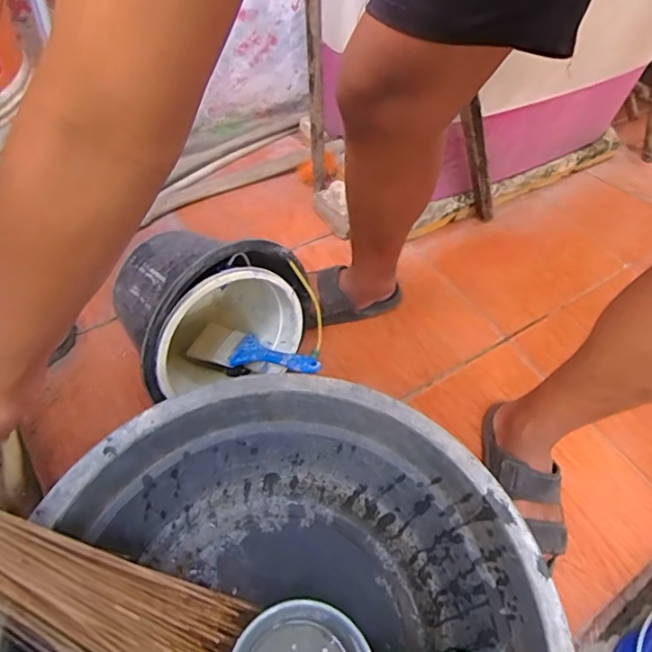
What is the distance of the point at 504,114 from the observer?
1.008 meters

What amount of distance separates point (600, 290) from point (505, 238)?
0.772 feet

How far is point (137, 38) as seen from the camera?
9.27 inches

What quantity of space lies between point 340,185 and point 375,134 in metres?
0.550

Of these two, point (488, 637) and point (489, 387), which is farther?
point (489, 387)

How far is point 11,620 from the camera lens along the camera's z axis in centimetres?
42.9

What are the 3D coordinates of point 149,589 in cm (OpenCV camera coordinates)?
(-17.8, 26.5, 50.9)

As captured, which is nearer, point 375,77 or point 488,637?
point 375,77

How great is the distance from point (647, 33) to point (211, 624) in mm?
1305

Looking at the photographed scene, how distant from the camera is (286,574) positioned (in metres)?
0.689

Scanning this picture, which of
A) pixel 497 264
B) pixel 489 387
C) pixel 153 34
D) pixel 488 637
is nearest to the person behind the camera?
pixel 153 34

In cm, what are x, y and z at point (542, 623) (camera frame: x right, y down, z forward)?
(20.8, 28.6, 48.6)

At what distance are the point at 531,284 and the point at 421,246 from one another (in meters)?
0.245

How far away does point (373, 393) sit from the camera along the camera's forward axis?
60.8 centimetres

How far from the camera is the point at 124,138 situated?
283 millimetres

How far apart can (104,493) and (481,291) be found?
2.600ft

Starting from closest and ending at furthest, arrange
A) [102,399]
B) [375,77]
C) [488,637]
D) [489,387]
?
[375,77]
[488,637]
[102,399]
[489,387]

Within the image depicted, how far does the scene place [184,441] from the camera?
59.9 centimetres

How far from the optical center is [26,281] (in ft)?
1.163

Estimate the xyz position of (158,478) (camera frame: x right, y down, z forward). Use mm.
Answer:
(-197, 179, 594)

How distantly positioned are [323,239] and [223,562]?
0.655 metres

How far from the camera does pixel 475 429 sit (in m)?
0.854
